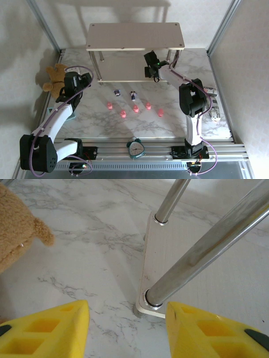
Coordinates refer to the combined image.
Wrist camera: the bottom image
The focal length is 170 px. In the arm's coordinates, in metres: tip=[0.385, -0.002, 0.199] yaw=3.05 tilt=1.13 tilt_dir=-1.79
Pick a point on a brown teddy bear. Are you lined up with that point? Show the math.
Brown teddy bear: pixel (7, 234)
Going straight down, the gripper lands at: (93, 348)
Offset right in the picture ≈ -0.131 m
Offset up in the picture ≈ 0.114 m
Picture right, in the arm's axes = (cos(yaw), sin(yaw)) = (cos(3.05), sin(3.05)) = (-0.996, 0.091)
Picture up, in the arm's axes = (-sin(yaw), cos(yaw)) = (-0.091, -0.996)
Move = offset right × picture right + offset up × picture up = -0.131 × (-0.996, 0.091) + 0.114 × (-0.091, -0.996) = (0.120, -0.125) m
Goal = tip + move = (0.385, -0.002) + (0.120, -0.125) = (0.505, -0.127) m
Distance to move = √(0.120² + (-0.125)²) = 0.173 m
Lined up (within 0.02 m)? 0.173 ≥ 0.02, so no
